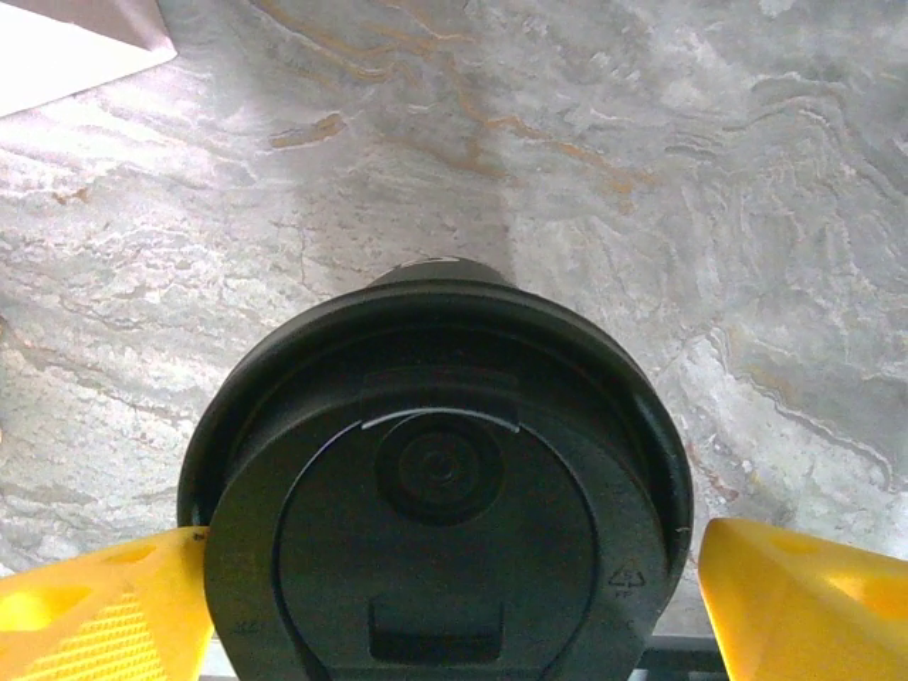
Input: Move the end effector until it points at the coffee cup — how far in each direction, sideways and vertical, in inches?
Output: Left 0.1 inches, up 1.1 inches
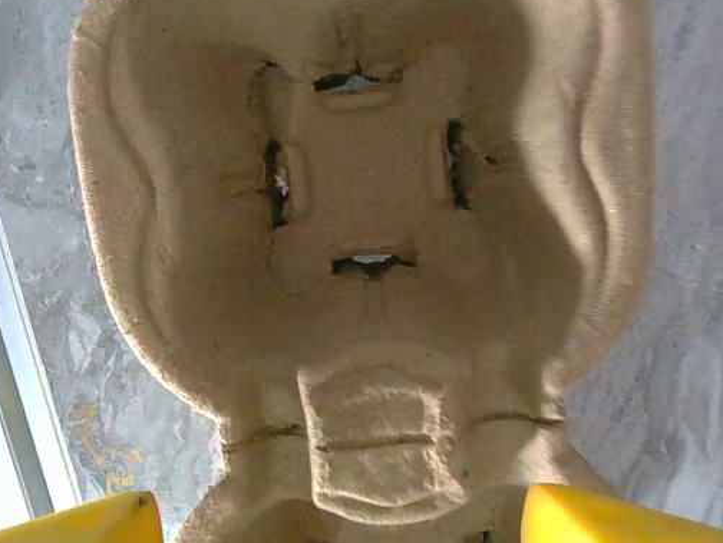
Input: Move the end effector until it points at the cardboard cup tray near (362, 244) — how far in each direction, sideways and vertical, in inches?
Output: Right 0.2 inches, up 0.8 inches
